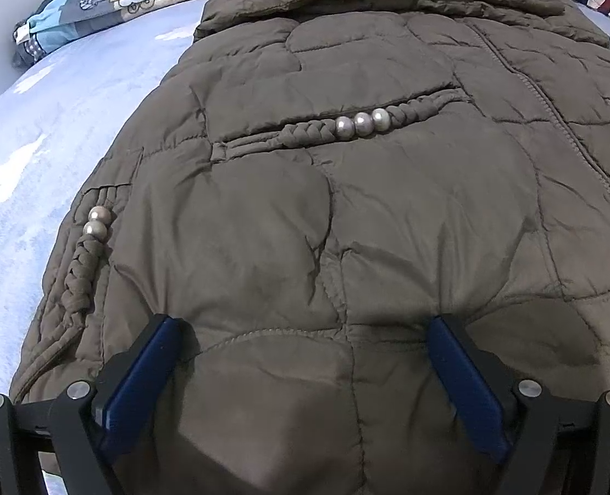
Query: Is the gap between the camera and point (59, 152) smaller than 20 inches? Write 1 for yes and 0 for no.
Result: 1
Query: Tell me the distance from the viewpoint to point (328, 476). Use a full sentence.
Result: The distance between the camera and point (328, 476) comes out to 3.1 inches.
Query: Point to a brown quilted puffer jacket. Answer "NOT_FOUND" if you can't see it.
Result: (360, 186)
